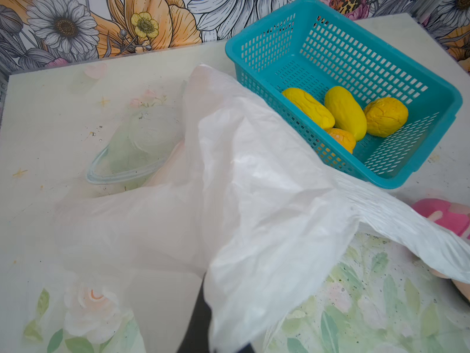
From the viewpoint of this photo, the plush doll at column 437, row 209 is 30.2 centimetres away.
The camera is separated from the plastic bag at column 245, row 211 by 7.0 centimetres.
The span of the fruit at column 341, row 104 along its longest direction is 11.6 centimetres.
